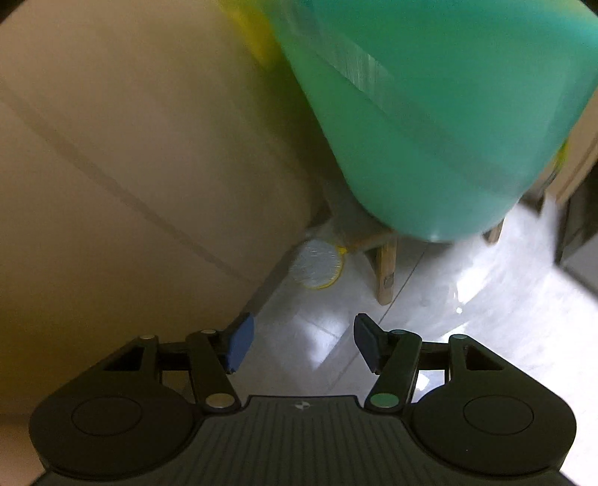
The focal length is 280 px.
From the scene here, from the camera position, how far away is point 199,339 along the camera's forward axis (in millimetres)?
91

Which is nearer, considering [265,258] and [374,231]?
[374,231]

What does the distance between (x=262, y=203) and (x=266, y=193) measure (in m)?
0.02

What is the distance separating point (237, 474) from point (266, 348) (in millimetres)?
542

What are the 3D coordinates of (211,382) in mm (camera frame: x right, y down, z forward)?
(-24, 33, 64)

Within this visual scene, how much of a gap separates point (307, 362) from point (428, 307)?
10.09 inches

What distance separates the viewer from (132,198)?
0.24m

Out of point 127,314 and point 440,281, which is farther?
point 440,281

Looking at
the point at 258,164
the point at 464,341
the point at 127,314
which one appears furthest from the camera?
the point at 258,164

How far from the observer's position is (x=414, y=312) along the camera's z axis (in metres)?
0.48

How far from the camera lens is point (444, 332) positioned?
451mm

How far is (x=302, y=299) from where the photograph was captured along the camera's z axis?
56.1 centimetres

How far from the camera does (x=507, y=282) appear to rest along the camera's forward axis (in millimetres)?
436

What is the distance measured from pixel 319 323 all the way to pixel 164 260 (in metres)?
0.33

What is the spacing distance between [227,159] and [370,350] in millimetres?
287

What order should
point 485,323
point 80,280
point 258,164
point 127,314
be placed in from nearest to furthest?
1. point 80,280
2. point 127,314
3. point 258,164
4. point 485,323

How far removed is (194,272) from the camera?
1.205 feet

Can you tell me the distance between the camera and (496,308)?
1.413ft

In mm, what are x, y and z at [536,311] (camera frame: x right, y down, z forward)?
(450, 112, 394)

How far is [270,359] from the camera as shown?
541 mm

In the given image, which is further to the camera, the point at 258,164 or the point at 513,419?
the point at 258,164

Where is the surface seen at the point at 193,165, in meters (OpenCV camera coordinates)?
(-0.123, -0.099, 0.283)

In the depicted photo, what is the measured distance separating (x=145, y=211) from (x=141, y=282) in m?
0.09
